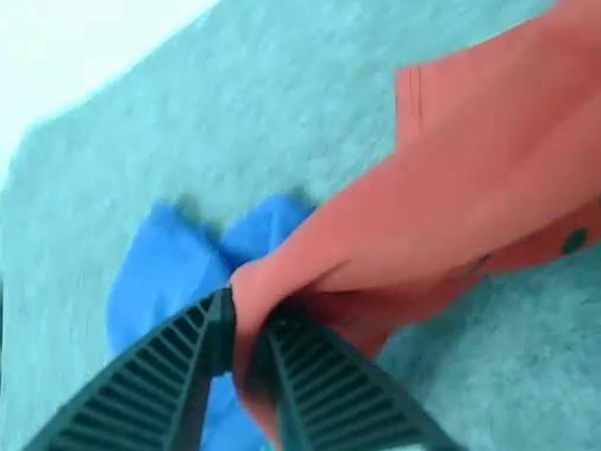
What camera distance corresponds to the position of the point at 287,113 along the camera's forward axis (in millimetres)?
365

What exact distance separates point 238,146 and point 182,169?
1.82 inches

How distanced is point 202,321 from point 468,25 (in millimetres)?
279

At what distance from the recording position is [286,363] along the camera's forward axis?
0.104 m

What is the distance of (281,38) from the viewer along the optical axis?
37.7 centimetres

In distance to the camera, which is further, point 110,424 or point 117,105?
point 117,105

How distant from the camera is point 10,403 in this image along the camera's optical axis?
414 millimetres

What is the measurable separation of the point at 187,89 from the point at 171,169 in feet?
0.205

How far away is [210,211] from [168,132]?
0.075 m

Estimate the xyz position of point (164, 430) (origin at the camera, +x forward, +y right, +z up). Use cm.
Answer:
(8.7, -2.2, -3.3)

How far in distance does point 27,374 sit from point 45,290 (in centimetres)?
6.4

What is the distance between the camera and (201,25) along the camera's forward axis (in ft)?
1.328

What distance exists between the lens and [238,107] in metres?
0.379

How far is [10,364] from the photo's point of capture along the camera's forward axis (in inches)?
16.66

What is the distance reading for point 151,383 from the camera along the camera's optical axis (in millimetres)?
96

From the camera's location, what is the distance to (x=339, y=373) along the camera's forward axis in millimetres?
99

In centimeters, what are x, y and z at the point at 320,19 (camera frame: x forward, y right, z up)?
(36.8, 1.4, 14.1)

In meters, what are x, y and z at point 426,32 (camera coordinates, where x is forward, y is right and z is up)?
(0.338, 0.078, 0.119)

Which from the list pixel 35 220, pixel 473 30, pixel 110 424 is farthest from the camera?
pixel 35 220

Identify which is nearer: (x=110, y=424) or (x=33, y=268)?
(x=110, y=424)

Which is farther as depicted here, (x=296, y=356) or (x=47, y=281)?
(x=47, y=281)

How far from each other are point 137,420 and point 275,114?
301 millimetres

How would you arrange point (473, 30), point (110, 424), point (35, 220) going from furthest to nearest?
point (35, 220) → point (473, 30) → point (110, 424)
